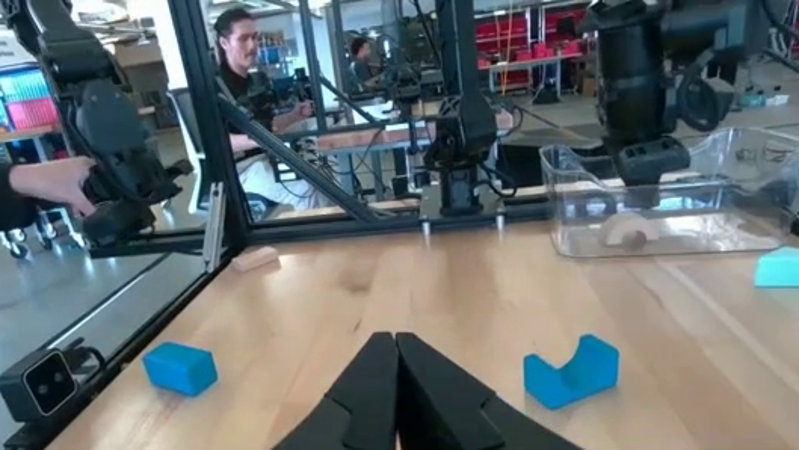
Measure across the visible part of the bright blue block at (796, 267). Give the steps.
True span ≈ 3.6 cm
Edges: (796, 248), (796, 287)
Span in pixels = 287 - 248 = 39 px
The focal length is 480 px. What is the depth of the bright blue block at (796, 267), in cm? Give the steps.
Distance from the camera = focal length · true span / span in pixels = 480 · 3.6 / 39 = 44.3 cm
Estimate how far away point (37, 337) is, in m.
2.481
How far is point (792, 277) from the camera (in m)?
0.442
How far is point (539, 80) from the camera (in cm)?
443.3
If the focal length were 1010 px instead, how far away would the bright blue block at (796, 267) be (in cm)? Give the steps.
Distance from the camera = focal length · true span / span in pixels = 1010 · 3.6 / 39 = 93.2 cm
